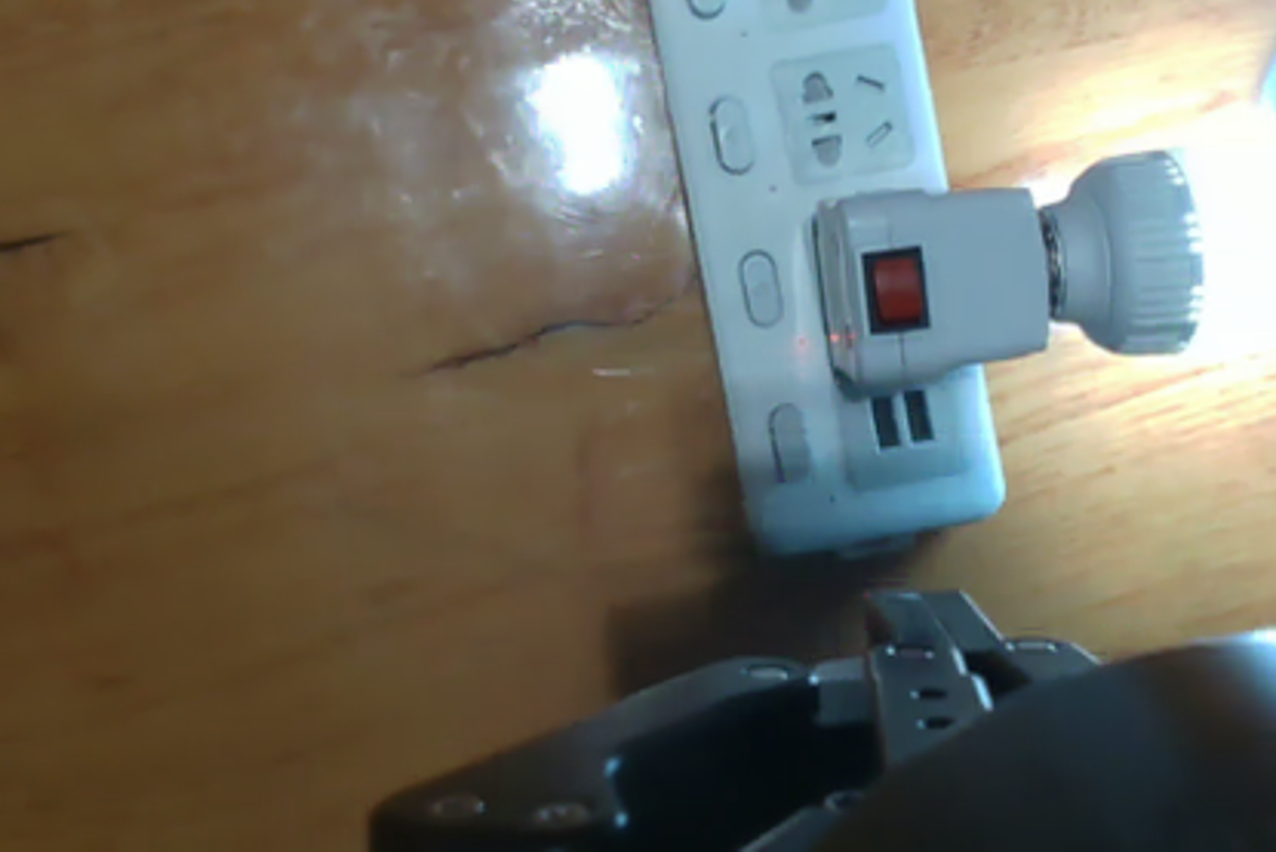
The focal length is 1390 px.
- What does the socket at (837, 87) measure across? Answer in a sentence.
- In reality, the socket at (837, 87) is 3.2 cm wide.
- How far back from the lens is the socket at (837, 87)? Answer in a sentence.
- The camera is separated from the socket at (837, 87) by 36.9 cm.
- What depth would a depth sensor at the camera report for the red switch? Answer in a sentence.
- The camera sees the red switch at a depth of 30.8 cm.
